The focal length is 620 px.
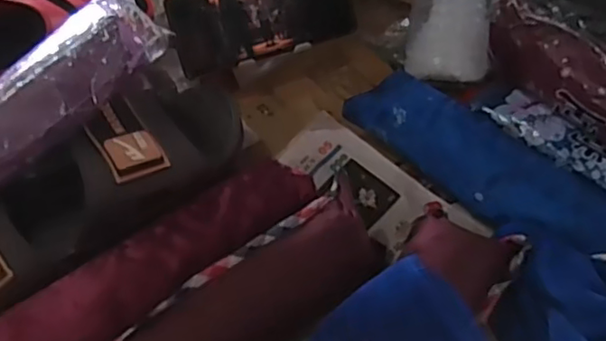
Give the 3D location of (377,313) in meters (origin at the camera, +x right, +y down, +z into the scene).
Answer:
(0.040, 0.079, 0.357)

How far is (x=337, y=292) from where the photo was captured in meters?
0.409

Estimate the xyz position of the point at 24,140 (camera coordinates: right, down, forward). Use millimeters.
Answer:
(-179, -19, 386)

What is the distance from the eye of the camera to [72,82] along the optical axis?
38.9 centimetres

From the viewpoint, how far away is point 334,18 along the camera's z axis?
0.545 meters

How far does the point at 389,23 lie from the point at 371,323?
324 mm

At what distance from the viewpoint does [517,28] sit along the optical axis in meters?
0.470

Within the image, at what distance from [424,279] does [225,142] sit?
0.602 feet

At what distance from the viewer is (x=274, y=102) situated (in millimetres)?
553

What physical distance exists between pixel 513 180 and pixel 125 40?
0.900 feet

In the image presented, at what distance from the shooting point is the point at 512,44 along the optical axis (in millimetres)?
475

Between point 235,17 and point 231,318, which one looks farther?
point 235,17

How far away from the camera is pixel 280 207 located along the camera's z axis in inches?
16.19

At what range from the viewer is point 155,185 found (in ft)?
1.364

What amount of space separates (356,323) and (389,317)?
19 millimetres

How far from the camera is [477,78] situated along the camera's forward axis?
52.4 centimetres

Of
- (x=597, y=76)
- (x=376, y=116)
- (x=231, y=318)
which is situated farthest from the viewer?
(x=376, y=116)

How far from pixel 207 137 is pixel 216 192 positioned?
0.064 metres

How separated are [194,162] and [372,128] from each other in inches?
5.73

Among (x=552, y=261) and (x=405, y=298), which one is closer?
(x=405, y=298)

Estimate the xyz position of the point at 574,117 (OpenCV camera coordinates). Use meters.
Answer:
(0.192, -0.039, 0.457)

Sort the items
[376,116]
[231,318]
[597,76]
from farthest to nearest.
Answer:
[376,116] → [597,76] → [231,318]

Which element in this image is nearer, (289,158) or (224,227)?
(224,227)
